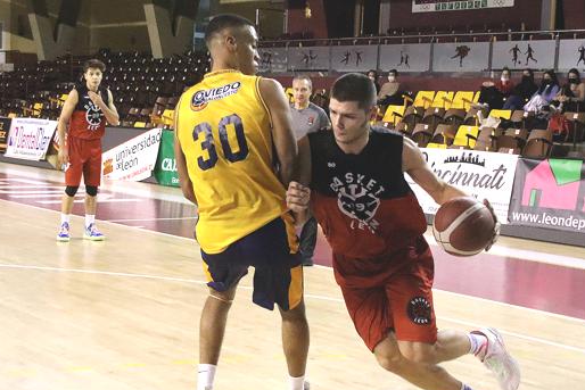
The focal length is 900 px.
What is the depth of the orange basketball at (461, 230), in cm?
364.3
